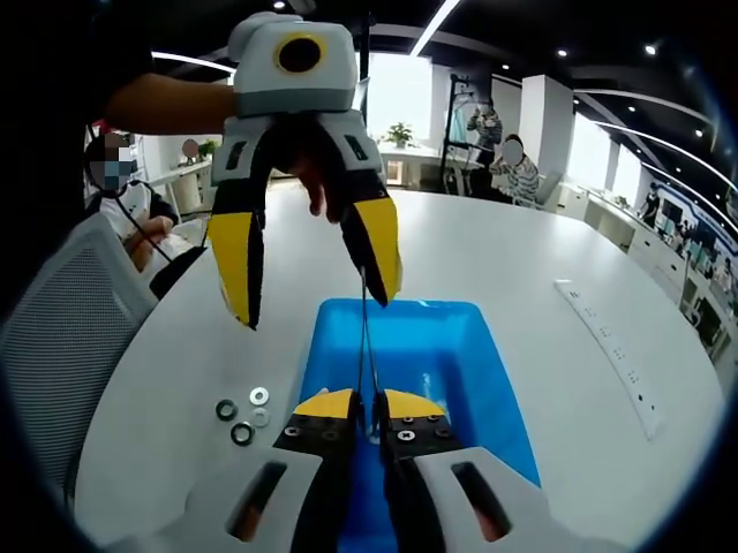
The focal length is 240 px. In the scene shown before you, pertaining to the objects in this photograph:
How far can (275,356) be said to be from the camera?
193mm

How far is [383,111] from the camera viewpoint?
123.44 inches

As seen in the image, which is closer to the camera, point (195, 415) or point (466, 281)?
point (195, 415)

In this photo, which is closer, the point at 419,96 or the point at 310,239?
the point at 310,239

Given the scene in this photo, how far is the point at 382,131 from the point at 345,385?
343.3 centimetres

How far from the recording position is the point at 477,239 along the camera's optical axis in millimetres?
416

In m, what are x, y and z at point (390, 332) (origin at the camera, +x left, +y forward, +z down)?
(-0.016, 0.190, 0.040)

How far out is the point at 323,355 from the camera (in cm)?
16.0

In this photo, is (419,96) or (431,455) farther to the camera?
(419,96)

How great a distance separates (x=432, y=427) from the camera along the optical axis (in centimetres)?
7.3

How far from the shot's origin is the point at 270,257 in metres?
0.330

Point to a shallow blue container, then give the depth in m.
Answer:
[464,361], 0.177 m

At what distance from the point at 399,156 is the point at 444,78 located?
255.6 cm

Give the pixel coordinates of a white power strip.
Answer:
[605,347]

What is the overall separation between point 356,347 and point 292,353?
0.188 ft

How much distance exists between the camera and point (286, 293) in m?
0.266

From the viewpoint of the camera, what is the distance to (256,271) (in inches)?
3.62

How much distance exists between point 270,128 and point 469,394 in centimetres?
22.3

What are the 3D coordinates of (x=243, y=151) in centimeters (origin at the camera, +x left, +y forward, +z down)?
(6.7, 10.4, -6.9)
